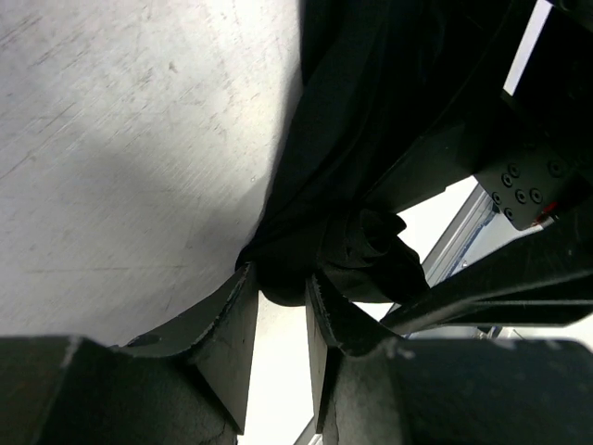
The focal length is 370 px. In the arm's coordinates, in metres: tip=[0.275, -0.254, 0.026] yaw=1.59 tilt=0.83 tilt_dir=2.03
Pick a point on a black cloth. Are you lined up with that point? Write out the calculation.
Black cloth: at (369, 53)
Spot straight below the gripper: (275, 264)
Error right in the image ≈ 0.052 m
Error up in the image ≈ 0.076 m
Image right, in the arm's axes = (cos(yaw), sin(yaw)) = (cos(1.59), sin(1.59)) = (-0.019, 1.000)
Image up, in the arm's axes = (-sin(yaw), cos(yaw)) = (-1.000, -0.019)
Move = error right × image right + error up × image up = 0.052 × (-0.019, 1.000) + 0.076 × (-1.000, -0.019) = (-0.077, 0.051) m
Target = tip + move = (0.275, -0.254) + (-0.077, 0.051) = (0.198, -0.203) m
Length of the move = √((-0.077)² + 0.051²) = 0.092 m
Lined up (within 0.02 m)? 0.092 ≥ 0.02, so no
